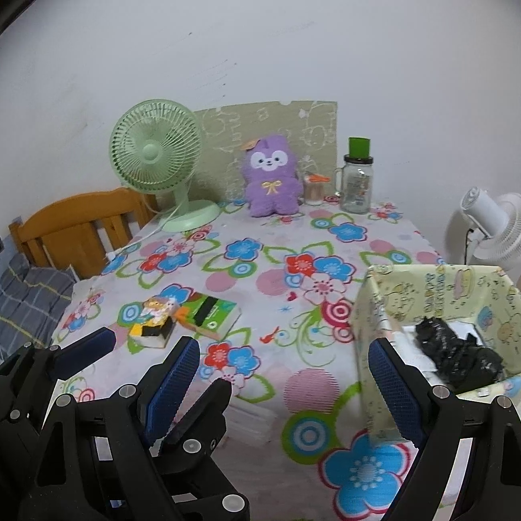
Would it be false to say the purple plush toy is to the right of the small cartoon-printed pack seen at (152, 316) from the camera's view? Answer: no
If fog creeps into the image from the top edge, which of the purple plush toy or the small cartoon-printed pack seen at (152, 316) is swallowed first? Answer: the purple plush toy
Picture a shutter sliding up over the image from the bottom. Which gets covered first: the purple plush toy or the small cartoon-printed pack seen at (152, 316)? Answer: the small cartoon-printed pack
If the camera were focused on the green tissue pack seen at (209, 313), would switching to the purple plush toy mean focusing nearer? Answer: no
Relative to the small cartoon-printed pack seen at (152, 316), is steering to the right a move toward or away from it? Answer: away from
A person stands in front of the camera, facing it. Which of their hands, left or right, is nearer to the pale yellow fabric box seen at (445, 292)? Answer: left
